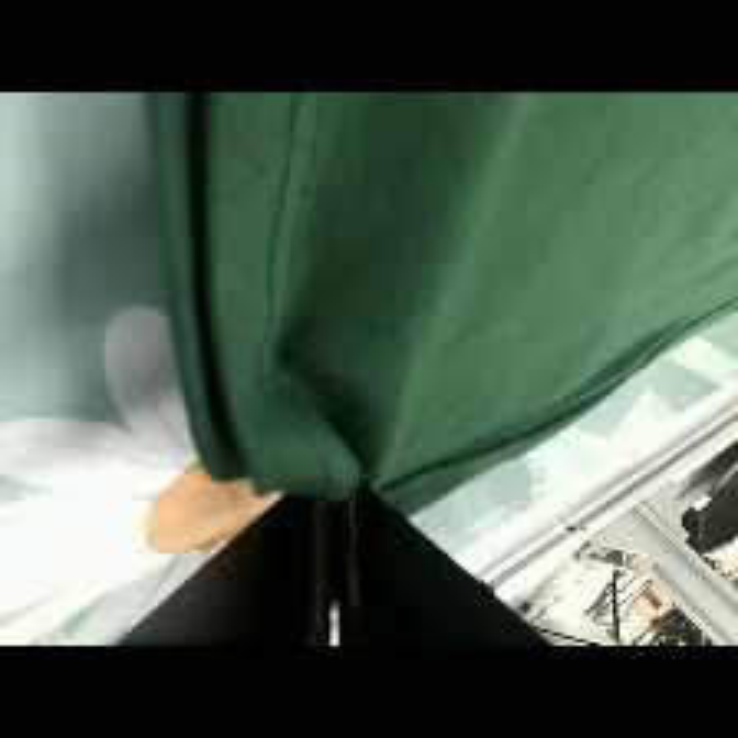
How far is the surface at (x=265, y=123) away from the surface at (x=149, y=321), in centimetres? 3.5 centimetres
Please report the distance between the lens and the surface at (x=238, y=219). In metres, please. 0.106 metres
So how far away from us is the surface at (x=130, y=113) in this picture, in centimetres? 9.1 centimetres
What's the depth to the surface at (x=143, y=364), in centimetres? 12.2 centimetres
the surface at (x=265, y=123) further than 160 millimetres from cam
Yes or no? no
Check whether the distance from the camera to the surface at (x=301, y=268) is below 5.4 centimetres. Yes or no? no
